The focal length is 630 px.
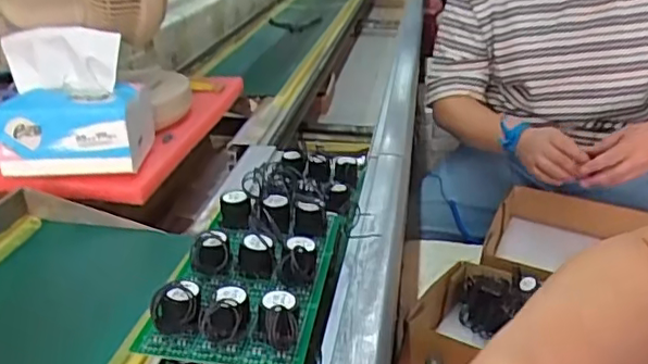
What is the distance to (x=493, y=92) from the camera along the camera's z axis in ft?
3.45

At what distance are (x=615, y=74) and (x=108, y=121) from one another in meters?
0.74

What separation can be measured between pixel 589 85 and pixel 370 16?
726mm

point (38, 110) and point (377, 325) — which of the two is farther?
point (38, 110)

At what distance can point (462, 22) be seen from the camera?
1.02 m

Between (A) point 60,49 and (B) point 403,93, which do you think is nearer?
(A) point 60,49

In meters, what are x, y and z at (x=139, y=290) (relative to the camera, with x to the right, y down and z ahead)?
(-0.164, 0.097, 0.562)

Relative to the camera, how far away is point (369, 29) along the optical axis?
1.62 meters

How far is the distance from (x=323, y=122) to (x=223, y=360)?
0.69 m

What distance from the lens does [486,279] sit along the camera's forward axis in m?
0.78

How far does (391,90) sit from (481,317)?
33.5 centimetres

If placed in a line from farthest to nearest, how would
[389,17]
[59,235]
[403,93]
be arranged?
[389,17] > [403,93] > [59,235]

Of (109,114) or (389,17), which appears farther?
(389,17)

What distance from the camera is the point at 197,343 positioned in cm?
39.1

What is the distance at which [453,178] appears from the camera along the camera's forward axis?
3.518ft

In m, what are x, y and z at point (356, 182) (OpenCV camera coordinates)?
(0.035, 0.000, 0.691)

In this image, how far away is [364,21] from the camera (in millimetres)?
1588

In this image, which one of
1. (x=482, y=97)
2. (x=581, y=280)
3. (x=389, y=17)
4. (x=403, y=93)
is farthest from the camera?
(x=389, y=17)

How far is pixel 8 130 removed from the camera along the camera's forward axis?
597mm

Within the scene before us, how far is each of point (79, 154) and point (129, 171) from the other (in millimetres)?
49

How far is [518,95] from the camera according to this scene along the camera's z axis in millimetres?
1017

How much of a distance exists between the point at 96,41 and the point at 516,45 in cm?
66.0

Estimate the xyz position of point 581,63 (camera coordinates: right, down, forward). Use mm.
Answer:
(385, -178, 953)
